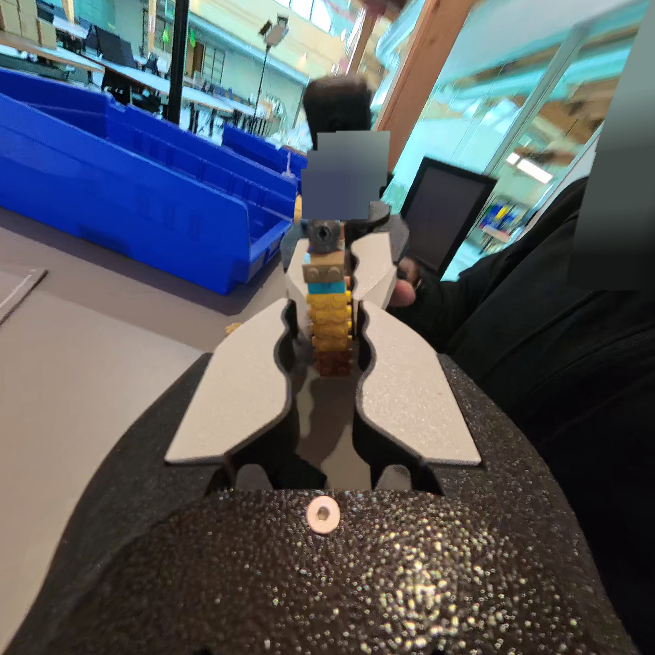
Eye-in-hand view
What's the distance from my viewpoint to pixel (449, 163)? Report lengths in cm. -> around 81.7 cm
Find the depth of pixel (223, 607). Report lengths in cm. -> around 3.9 cm
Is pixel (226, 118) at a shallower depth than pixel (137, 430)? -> nope
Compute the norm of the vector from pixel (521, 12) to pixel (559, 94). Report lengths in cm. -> around 112.1 cm
